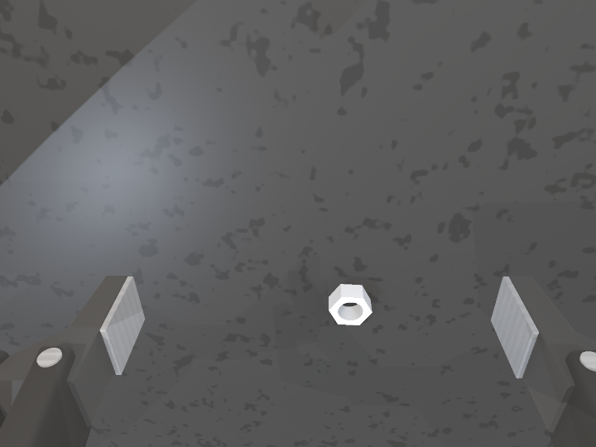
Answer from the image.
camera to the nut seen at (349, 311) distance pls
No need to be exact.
0.25 m

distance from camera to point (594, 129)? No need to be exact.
0.19 m

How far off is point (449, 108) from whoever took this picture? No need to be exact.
0.19 m

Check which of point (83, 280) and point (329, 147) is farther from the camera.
Point (83, 280)

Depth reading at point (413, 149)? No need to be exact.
0.20 m

